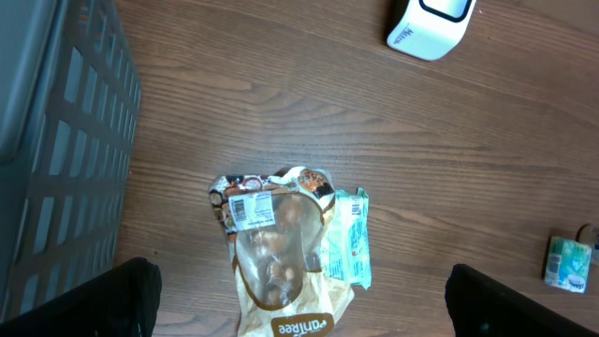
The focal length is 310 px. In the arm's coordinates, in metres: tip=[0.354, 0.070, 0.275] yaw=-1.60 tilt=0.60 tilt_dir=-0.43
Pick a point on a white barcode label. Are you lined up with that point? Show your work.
White barcode label: pixel (250, 206)
Going straight down, the gripper lands at: (240, 219)
Offset right in the picture ~ 0.010 m
Offset up in the picture ~ 0.014 m
Picture right, in the arm's axes = (cos(yaw), sin(yaw)) = (cos(-1.60), sin(-1.60)) = (-0.029, -1.000)
Picture up, in the arm's axes = (-sin(yaw), cos(yaw)) = (1.000, -0.029)
Move = offset right * picture right + offset up * picture up = 0.010 * (-0.029, -1.000) + 0.014 * (1.000, -0.029) = (0.014, -0.010) m
Goal = tip + move = (0.354, 0.070) + (0.014, -0.010) = (0.368, 0.060) m
Distance to move = sqrt(0.014**2 + (-0.010)**2) = 0.017 m
Lined up (within 0.02 m)? 0.017 < 0.02, so yes
